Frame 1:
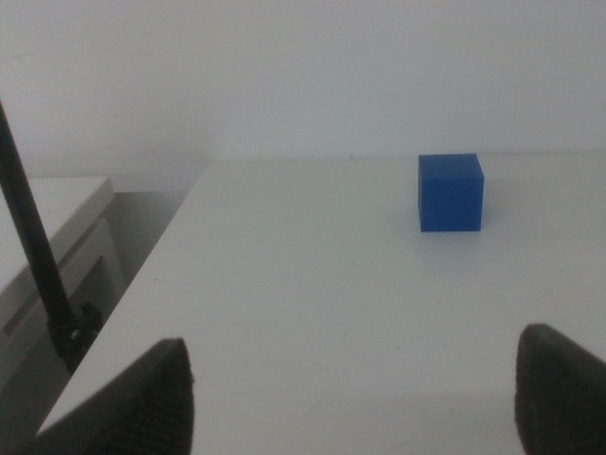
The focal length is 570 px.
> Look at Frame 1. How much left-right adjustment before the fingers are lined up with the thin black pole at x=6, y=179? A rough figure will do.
left: 24 centimetres
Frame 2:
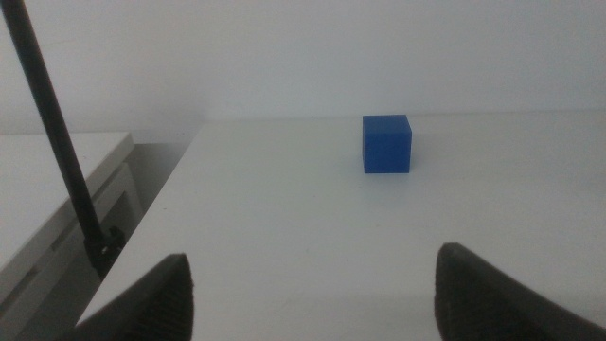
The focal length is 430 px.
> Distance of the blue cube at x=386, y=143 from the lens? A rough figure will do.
45 centimetres
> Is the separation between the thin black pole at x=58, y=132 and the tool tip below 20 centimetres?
no
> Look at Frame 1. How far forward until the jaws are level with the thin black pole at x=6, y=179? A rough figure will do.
29 centimetres
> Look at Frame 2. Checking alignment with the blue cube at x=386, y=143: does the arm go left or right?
right
